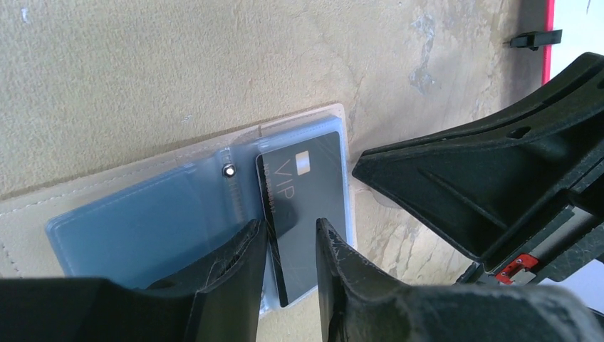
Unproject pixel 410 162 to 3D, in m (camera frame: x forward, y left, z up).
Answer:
(0.160, -0.054, 0.006)

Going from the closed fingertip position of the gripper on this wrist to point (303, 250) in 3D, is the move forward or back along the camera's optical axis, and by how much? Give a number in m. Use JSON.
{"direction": "forward", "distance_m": 0.022}

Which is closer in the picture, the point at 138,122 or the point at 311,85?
the point at 138,122

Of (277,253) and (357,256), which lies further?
(277,253)

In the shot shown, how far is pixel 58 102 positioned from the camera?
9.8cm

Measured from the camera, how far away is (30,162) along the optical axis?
0.316 feet

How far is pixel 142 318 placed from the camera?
41 mm

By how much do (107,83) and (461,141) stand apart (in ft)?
0.492

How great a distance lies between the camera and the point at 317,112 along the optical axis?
0.171 metres

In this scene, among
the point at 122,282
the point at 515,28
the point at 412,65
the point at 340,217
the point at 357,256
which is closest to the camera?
the point at 357,256

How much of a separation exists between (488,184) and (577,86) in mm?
56

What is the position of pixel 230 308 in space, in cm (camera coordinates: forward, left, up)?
(7.5, 1.9, -3.3)

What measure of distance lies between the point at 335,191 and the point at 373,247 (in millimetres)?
81

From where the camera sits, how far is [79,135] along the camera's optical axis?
0.103 meters

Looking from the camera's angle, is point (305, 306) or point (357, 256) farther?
point (305, 306)

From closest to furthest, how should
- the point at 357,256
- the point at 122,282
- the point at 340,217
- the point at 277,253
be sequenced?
the point at 357,256 < the point at 122,282 < the point at 277,253 < the point at 340,217

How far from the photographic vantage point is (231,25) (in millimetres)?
130

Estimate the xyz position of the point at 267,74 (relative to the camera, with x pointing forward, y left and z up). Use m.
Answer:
(0.146, 0.019, 0.047)

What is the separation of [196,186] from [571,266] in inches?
6.46

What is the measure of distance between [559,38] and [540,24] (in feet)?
0.103

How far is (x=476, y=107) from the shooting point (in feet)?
1.015

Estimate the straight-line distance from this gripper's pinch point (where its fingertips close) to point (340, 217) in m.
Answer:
0.047

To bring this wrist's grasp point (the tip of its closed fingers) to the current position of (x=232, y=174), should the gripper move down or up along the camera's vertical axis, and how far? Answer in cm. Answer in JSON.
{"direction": "up", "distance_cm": 2.5}

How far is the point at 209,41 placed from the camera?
0.125 metres

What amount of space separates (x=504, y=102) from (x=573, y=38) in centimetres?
8.2

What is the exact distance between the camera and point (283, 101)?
0.155m

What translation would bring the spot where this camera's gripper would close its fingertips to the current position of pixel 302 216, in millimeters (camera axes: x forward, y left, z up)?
(16, -5, 2)
